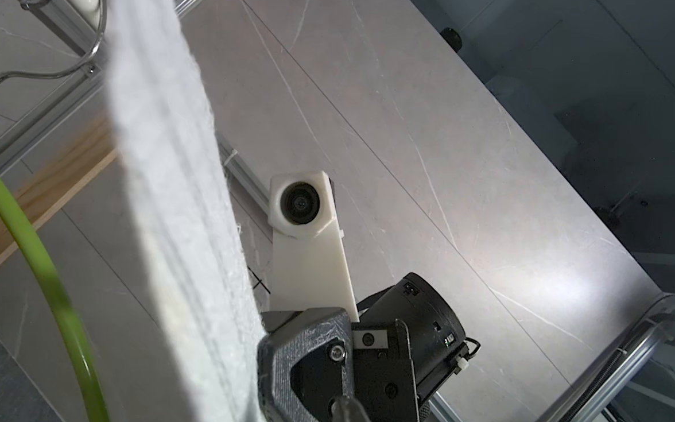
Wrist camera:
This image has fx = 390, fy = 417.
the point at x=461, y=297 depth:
0.724 metres
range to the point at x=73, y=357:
0.167 metres
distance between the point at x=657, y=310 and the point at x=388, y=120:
0.590 metres
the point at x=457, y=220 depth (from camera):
0.740 metres
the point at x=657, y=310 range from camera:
0.778 metres
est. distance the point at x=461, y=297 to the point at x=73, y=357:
0.659 metres
